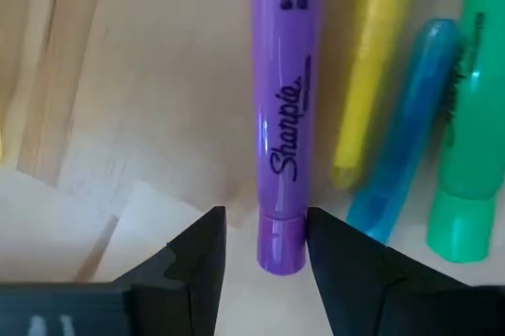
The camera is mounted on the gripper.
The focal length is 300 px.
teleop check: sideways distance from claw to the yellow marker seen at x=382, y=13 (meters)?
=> 0.025 m right.
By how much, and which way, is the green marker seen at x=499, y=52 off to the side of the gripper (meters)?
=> 0.051 m right.
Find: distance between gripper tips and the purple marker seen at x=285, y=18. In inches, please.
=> 2.6 in.
